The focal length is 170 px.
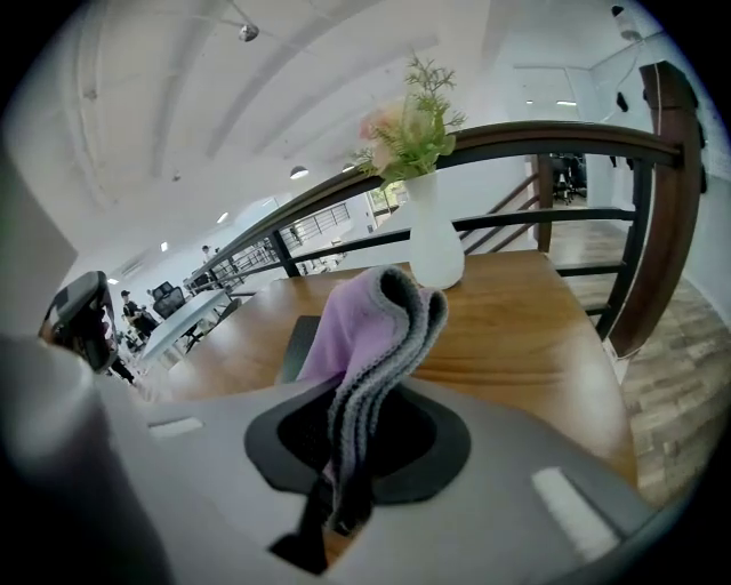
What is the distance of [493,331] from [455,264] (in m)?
0.14

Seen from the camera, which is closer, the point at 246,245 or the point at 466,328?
the point at 466,328

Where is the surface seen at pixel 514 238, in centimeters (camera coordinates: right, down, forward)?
(165.7, -56.2, 149.9)

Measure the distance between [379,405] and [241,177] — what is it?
6249 millimetres

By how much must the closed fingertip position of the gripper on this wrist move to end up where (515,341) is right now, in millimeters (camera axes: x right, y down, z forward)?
(201, 13, 67)

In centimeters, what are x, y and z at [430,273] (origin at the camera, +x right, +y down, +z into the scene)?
(12.9, -3.1, 31.9)

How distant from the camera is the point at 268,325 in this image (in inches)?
16.87

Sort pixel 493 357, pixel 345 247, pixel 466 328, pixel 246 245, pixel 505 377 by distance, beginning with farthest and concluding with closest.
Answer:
pixel 246 245
pixel 345 247
pixel 466 328
pixel 493 357
pixel 505 377

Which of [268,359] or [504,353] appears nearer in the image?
[504,353]

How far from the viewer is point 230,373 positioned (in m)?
0.30

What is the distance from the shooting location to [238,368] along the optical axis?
0.999 feet

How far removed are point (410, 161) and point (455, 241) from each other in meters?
0.16

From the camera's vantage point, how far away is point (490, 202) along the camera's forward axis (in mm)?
1496

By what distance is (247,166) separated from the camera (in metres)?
3.81

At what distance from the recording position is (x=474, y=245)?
1.76 m

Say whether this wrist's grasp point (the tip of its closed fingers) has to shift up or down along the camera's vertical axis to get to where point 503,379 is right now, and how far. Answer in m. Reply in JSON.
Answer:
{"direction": "down", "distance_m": 0.045}

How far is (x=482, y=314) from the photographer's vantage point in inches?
9.11

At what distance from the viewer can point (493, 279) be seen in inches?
11.31

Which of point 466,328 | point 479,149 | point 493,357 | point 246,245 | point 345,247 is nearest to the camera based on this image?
point 493,357

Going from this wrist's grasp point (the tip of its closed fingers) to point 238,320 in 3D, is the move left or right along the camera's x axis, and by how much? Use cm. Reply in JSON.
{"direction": "left", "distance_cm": 43.6}

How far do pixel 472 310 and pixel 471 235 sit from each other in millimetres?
1948

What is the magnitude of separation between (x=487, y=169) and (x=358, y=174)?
1929mm

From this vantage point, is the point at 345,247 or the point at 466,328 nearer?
the point at 466,328

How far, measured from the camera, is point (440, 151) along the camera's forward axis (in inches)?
7.28

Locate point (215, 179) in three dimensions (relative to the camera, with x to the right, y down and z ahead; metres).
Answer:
(-4.074, -3.028, 3.427)

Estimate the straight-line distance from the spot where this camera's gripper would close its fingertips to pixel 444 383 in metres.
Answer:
0.13

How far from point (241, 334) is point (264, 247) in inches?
218.23
